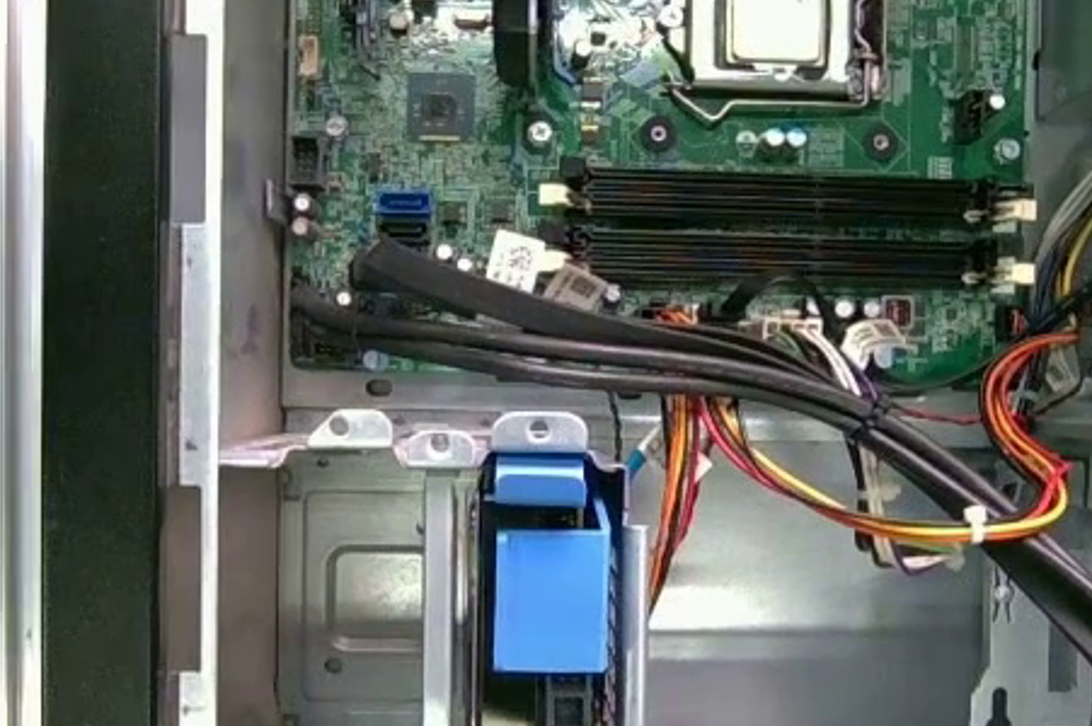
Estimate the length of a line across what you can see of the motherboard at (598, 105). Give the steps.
Actual size ≈ 24.7 cm
Opposite edges: (289, 105), (1025, 105)
Size in pixels = 1025 - 289 = 736 px
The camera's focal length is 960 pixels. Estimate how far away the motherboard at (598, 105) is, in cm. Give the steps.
Depth = focal length · actual size / size in pixels = 960 · 24.7 / 736 = 32.2 cm
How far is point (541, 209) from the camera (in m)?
0.313
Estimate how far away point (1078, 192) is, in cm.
32.0
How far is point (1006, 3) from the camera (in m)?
0.323
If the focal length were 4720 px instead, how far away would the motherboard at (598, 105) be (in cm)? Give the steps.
Depth = focal length · actual size / size in pixels = 4720 · 24.7 / 736 = 158.4 cm
